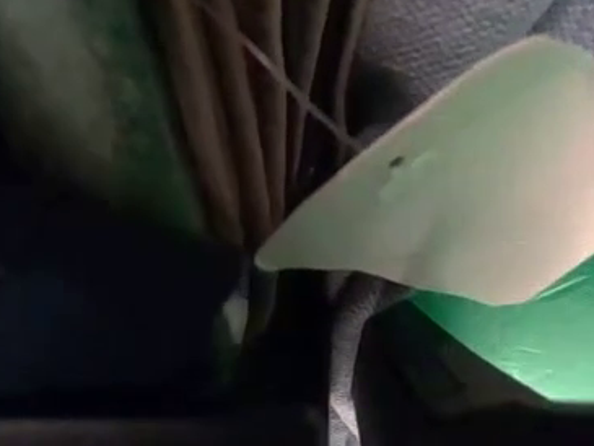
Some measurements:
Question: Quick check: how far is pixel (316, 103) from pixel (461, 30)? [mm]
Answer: 24

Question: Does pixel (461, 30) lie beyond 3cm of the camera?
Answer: yes

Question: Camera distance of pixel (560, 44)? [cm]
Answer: 8.1

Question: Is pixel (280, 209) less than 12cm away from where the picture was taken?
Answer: yes

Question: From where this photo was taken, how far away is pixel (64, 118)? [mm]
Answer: 81

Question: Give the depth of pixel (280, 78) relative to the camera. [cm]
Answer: 8.3

